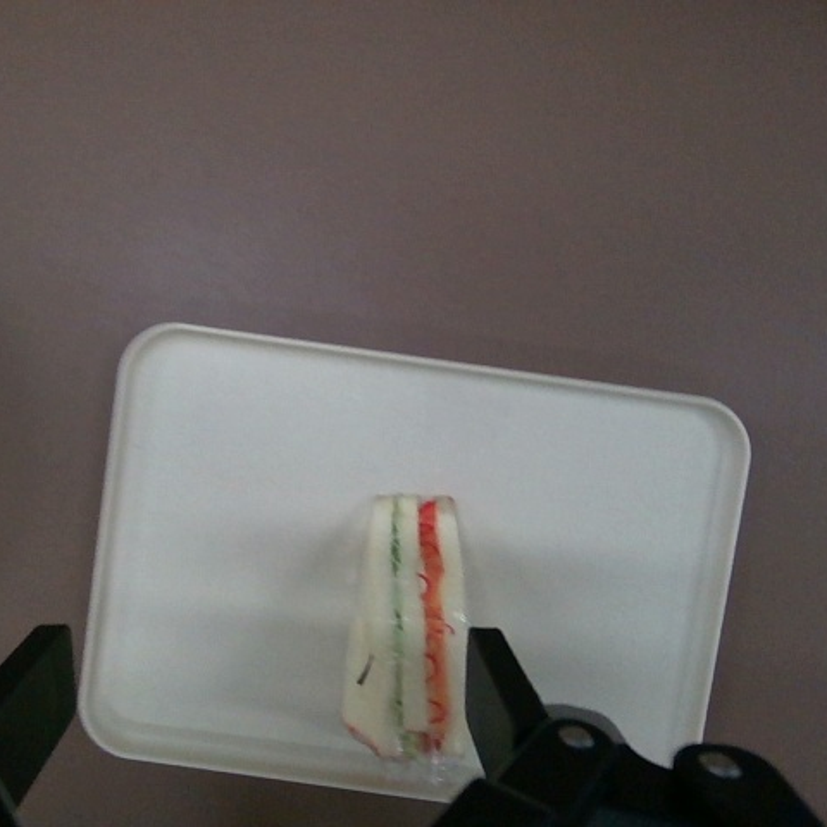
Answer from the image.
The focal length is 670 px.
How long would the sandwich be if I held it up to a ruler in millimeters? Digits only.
143

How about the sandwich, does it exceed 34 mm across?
yes

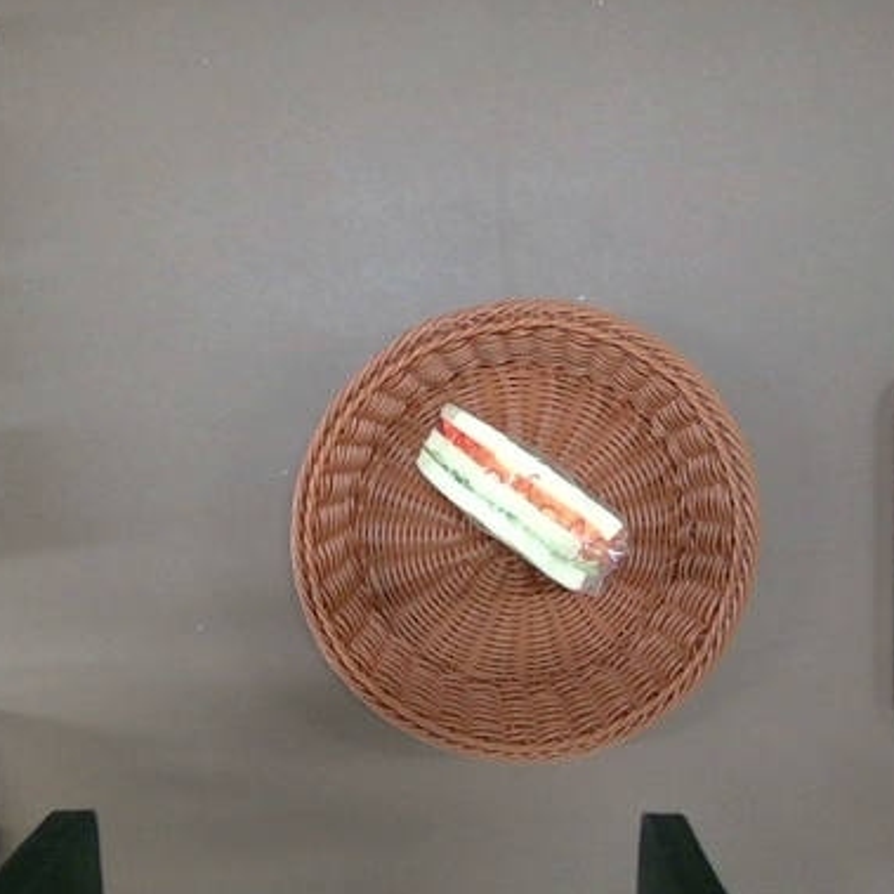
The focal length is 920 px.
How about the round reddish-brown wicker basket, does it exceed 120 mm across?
yes

